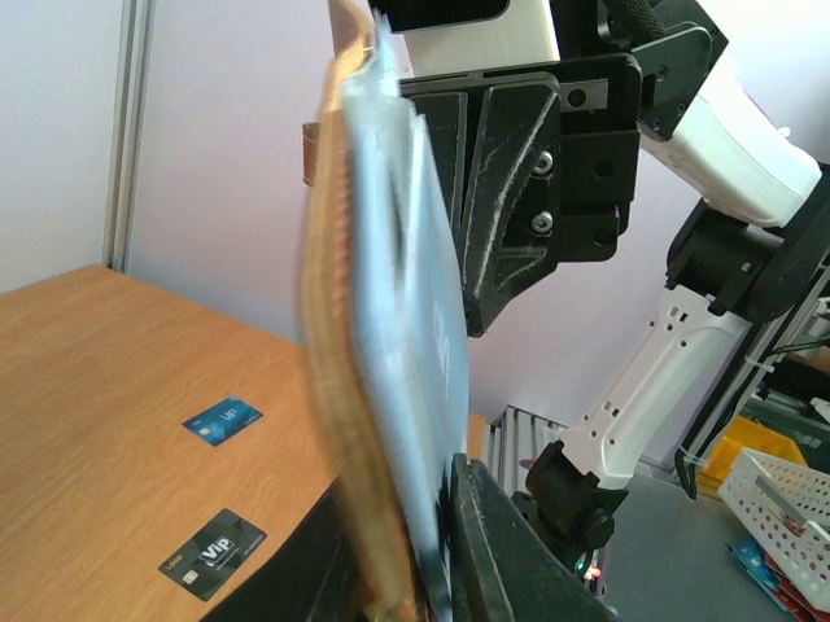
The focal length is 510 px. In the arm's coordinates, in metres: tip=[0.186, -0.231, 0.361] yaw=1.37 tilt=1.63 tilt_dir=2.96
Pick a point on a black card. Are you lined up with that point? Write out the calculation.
Black card: pixel (212, 556)
Spot straight below the gripper: below the image
Offset right in the image ≈ -0.091 m
Offset up in the image ≈ 0.255 m
Image right, in the arm's axes = (cos(yaw), sin(yaw)) = (cos(1.37), sin(1.37)) = (0.199, 0.980)
Image up, in the arm's axes = (-sin(yaw), cos(yaw)) = (-0.980, 0.199)
Move = offset right × image right + offset up × image up = -0.091 × (0.199, 0.980) + 0.255 × (-0.980, 0.199) = (-0.268, -0.038) m
New position = tip + move = (0.186, -0.231) + (-0.268, -0.038) = (-0.082, -0.269) m
Distance to move = √((-0.268)² + (-0.038)²) = 0.271 m
Lined up (within 0.02 m)? 0.271 ≥ 0.02, so no
